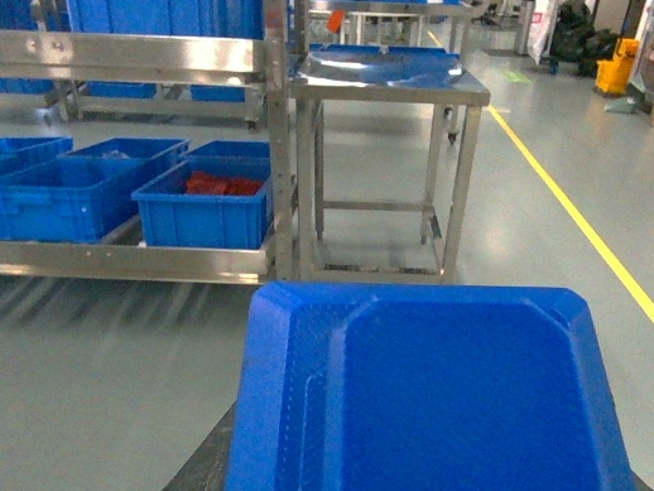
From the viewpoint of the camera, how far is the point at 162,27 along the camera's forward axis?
1.184 meters

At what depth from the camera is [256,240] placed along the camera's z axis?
4.819 ft

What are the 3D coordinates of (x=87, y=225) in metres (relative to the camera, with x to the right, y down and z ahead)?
(-0.681, -0.056, 1.495)

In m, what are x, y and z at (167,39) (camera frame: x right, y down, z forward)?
(-0.354, -0.458, 1.179)

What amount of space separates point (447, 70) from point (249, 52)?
0.781m

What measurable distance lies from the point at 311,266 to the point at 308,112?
1.686 ft

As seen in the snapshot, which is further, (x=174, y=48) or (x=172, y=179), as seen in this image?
(x=172, y=179)

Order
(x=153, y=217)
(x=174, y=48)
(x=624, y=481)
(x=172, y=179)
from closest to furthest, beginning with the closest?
1. (x=624, y=481)
2. (x=174, y=48)
3. (x=153, y=217)
4. (x=172, y=179)

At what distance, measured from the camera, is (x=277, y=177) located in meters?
1.468

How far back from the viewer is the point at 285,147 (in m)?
1.420

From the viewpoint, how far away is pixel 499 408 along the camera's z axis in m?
0.062

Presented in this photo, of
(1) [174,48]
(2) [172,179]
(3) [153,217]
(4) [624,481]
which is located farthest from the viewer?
(2) [172,179]

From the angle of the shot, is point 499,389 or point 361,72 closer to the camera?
point 499,389

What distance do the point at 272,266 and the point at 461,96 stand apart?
2.393 ft

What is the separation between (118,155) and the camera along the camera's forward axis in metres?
2.095

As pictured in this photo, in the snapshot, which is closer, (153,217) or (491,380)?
(491,380)

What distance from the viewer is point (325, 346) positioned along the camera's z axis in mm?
65

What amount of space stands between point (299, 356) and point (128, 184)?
5.804 feet

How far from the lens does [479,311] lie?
66 mm

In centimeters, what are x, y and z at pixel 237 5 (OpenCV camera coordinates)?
(-23.2, -63.0, 138.4)

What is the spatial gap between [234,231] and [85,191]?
16.50 inches

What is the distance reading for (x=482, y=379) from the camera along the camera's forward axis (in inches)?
2.49
